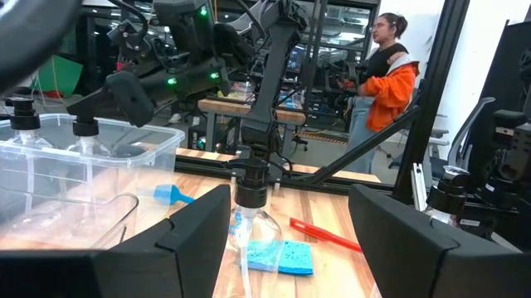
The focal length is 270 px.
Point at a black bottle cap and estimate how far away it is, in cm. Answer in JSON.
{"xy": [25, 120], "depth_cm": 33.8}
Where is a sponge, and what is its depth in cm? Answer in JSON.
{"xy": [295, 265], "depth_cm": 37.4}
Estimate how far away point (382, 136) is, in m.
0.617
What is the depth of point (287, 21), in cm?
50.3
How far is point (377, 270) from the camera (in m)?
0.085
